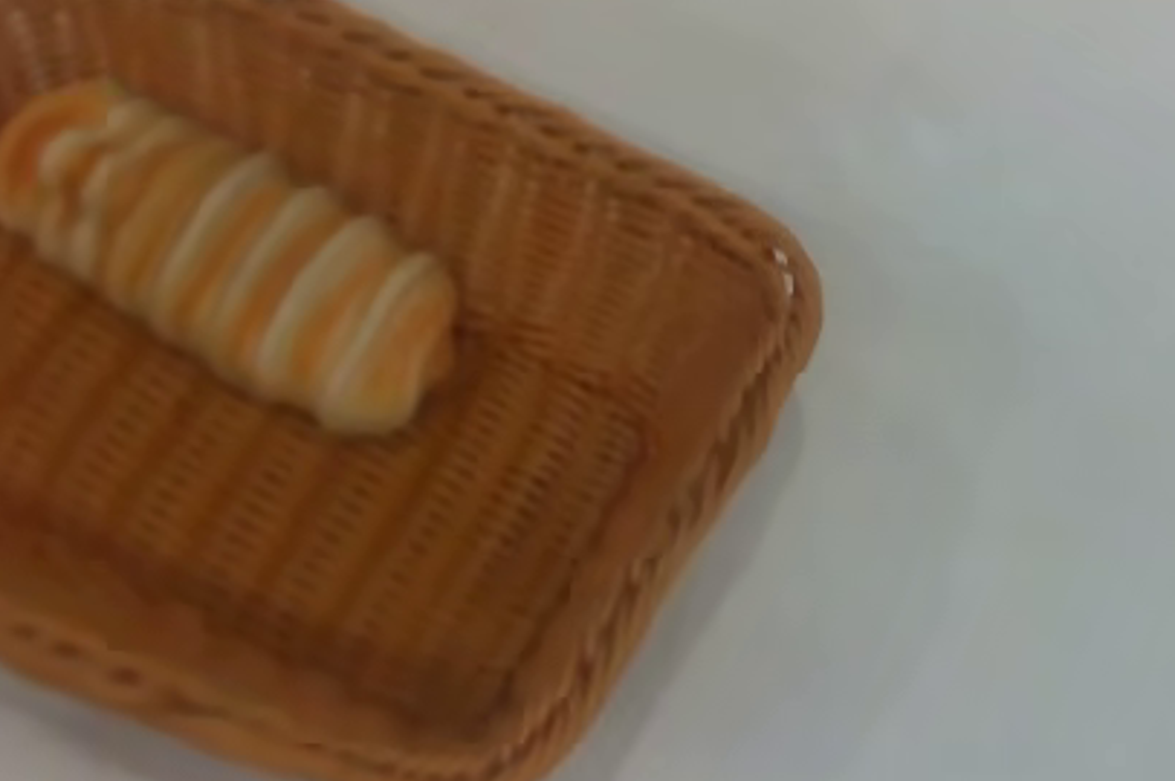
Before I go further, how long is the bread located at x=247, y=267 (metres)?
about 0.145m
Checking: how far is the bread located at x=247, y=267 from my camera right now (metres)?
about 0.509m
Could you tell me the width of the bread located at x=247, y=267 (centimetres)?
about 6.1cm
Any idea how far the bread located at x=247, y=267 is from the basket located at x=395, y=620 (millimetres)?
about 110mm
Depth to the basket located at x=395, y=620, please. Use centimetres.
about 51.9cm
